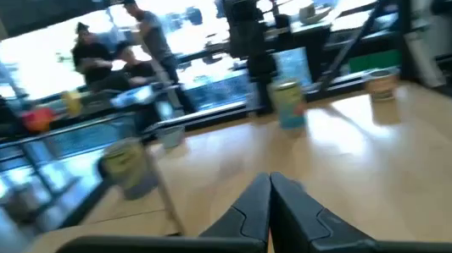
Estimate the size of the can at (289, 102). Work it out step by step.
Physical size ≈ 10.6 cm
Endpoints: (283, 81), (296, 128)
Apparent size = √((296 − 283)² + (128 − 81)²) = 49 px
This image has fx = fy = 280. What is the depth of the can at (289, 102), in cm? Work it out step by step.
Depth = focal length × physical size / apparent size = 280 × 10.6 / 49 = 60.6 cm
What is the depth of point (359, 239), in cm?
5.7
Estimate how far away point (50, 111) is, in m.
2.19
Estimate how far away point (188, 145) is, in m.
0.67
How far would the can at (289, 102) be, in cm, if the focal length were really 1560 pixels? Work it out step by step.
Depth = focal length × physical size / apparent size = 1560 × 10.6 / 49 = 337.5 cm
